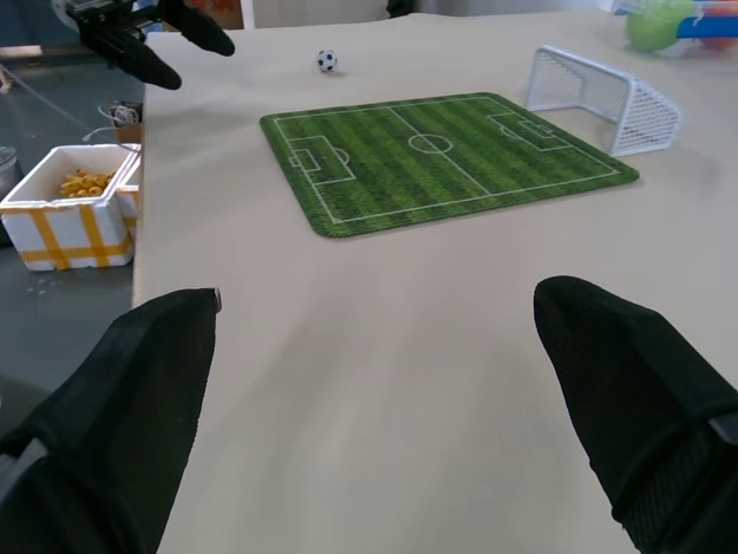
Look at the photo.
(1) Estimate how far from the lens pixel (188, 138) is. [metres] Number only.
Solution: 0.366
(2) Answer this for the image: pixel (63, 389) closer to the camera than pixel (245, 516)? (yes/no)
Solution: yes
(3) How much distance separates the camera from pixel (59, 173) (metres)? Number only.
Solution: 1.416
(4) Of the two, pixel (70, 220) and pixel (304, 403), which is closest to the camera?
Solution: pixel (304, 403)
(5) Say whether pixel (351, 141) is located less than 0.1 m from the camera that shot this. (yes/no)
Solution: no
